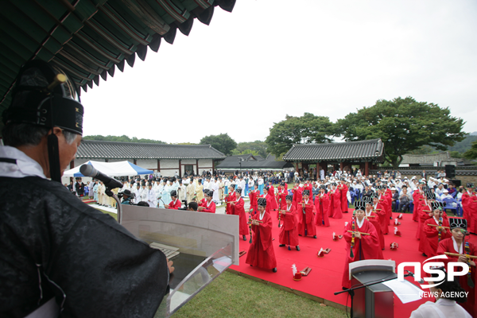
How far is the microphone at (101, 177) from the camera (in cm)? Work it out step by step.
Edge pixels: (82, 164), (121, 187)
Physical span parallel to the image plane ≈ 34.4 cm
Apparent span = √((121 − 82)² + (187 − 164)²) = 45 px
Focal length ≈ 230 px
Distance from the camera = focal length × physical span / apparent span = 230 × 34.4 / 45 = 175.8 cm
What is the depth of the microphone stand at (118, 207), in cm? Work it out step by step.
Edge pixels: (106, 186), (121, 222)
Physical span parallel to the image plane ≈ 32.7 cm
Apparent span = √((121 − 106)² + (222 − 186)²) = 39 px
Distance from the camera = focal length × physical span / apparent span = 230 × 32.7 / 39 = 192.8 cm
